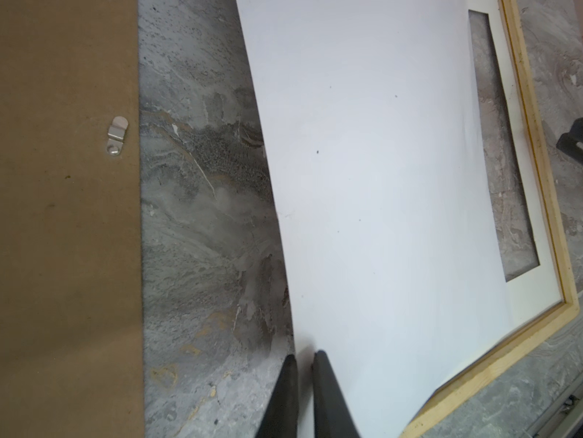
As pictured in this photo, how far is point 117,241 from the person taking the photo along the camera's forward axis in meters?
0.151

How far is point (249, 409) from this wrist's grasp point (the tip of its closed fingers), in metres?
0.104

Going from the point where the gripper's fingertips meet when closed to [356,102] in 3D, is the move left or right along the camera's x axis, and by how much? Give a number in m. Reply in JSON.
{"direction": "right", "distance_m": 0.036}

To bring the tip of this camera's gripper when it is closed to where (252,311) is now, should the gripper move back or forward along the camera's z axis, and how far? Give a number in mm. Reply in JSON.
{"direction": "forward", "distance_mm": 80}

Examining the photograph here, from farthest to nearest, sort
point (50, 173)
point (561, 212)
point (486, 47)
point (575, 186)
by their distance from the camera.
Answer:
point (575, 186) > point (561, 212) > point (486, 47) > point (50, 173)

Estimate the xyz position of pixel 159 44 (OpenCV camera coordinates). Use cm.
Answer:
(-8.8, -10.9, 17.3)

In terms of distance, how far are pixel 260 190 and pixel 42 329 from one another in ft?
0.456

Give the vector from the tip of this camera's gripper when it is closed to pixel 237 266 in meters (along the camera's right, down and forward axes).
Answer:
(-0.042, -0.022, 0.080)

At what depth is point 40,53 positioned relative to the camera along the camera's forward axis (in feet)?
0.490

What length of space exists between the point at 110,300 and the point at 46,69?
0.127 m

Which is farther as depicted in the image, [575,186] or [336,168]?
[575,186]

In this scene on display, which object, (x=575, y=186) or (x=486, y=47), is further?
(x=575, y=186)

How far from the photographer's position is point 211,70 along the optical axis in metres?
0.183

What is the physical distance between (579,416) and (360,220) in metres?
0.433

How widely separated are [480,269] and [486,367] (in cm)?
8.7

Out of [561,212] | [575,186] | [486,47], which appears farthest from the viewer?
[575,186]

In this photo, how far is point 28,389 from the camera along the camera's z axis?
0.131m

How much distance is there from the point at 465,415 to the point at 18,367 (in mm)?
347

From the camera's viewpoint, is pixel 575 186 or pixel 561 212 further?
pixel 575 186

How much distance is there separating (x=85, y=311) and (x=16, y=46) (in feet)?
0.463

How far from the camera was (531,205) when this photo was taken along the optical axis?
296mm

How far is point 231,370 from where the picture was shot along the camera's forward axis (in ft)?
0.539

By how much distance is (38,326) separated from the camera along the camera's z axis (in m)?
0.135

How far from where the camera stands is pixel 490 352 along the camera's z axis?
0.235 meters

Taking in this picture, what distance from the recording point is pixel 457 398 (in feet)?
0.657

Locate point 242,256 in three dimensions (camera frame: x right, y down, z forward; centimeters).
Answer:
(-3.4, 2.5, 17.5)

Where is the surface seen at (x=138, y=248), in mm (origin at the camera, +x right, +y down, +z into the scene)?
(-92, 17, 154)
